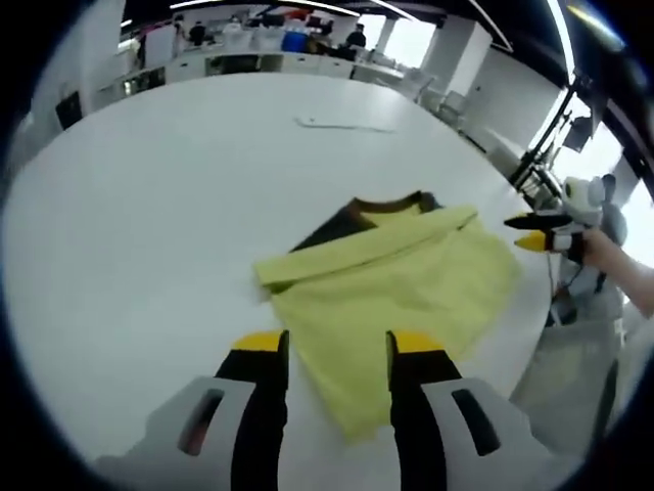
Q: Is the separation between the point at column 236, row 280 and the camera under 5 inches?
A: no
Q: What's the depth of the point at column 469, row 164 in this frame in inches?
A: 21.6 inches
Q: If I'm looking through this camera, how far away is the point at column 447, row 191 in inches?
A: 15.1 inches
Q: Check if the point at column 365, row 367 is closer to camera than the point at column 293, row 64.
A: yes
